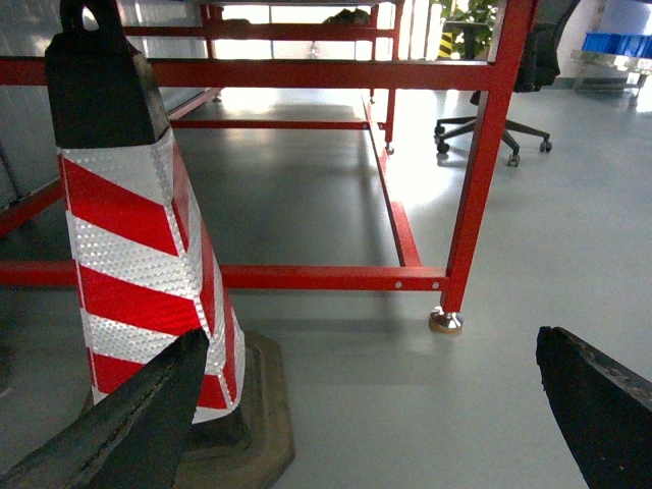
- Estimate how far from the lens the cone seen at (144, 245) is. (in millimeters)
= 484
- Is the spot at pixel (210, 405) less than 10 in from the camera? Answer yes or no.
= No.
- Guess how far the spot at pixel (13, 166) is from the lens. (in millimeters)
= 1275
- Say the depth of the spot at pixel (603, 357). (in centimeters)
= 8.6
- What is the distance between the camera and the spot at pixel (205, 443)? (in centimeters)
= 62.8
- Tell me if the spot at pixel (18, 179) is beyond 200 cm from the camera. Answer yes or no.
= No.
